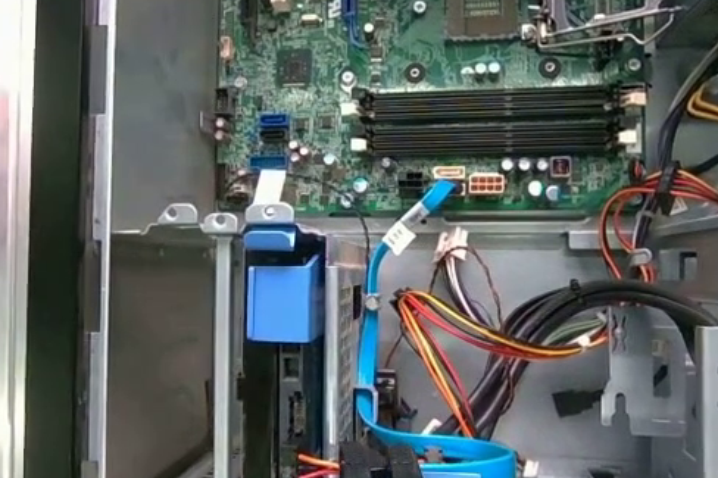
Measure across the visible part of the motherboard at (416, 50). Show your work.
True span ≈ 24.1 cm
Edges: (219, 50), (643, 50)
Span in pixels = 643 - 219 = 424 px
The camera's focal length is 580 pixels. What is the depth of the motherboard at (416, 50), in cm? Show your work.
Depth = focal length × true span / span in pixels = 580 × 24.1 / 424 = 33.0 cm
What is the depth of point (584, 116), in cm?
31.5
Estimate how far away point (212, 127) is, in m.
0.35
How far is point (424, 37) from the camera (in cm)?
33.6
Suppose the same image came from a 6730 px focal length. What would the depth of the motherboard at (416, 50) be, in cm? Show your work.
Depth = focal length × true span / span in pixels = 6730 × 24.1 / 424 = 382.5 cm
